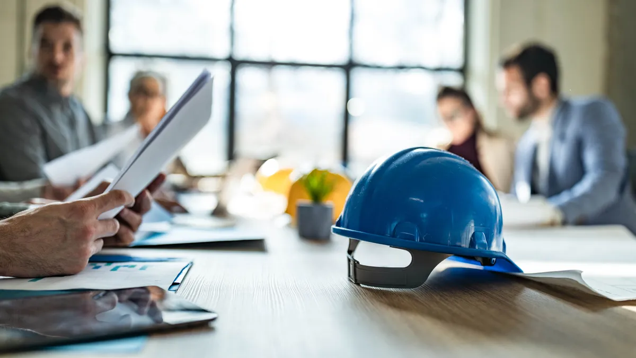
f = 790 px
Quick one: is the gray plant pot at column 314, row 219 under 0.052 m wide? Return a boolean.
False
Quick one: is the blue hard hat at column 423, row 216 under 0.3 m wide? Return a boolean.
True
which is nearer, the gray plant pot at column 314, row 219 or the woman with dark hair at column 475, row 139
Going with the gray plant pot.
